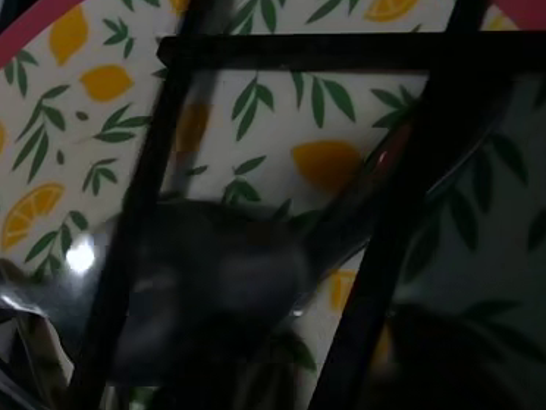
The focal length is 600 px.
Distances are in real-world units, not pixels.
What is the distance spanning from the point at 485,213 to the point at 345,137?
0.124 ft

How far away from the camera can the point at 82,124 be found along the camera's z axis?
17.8cm

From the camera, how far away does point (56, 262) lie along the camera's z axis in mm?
160

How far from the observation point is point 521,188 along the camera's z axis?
0.114 meters

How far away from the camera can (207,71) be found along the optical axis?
0.542 ft

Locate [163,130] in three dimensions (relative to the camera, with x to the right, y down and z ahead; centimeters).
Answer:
(-2.8, -1.9, 15.5)

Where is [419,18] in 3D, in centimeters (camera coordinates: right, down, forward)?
(3.4, -4.3, 14.1)

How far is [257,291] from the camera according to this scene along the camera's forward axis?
0.368 ft

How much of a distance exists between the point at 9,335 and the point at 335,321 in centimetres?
7.8

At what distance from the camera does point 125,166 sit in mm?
164

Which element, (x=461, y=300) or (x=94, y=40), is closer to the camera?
(x=461, y=300)

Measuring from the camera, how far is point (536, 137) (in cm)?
11.6

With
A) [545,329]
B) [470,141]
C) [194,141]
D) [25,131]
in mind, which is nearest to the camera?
[545,329]

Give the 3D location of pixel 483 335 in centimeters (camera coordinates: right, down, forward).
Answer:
(3.7, 2.3, 10.4)

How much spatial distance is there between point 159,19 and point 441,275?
11.7 cm

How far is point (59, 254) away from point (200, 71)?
0.063 meters

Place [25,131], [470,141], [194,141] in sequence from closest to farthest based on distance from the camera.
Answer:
1. [470,141]
2. [194,141]
3. [25,131]

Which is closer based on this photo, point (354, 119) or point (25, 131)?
point (354, 119)

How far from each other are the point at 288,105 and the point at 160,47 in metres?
0.048

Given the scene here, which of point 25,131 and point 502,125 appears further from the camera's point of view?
point 25,131

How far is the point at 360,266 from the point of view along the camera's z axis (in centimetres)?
10.5

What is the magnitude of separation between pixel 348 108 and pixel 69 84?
9.3 centimetres

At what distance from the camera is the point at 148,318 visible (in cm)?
11.7
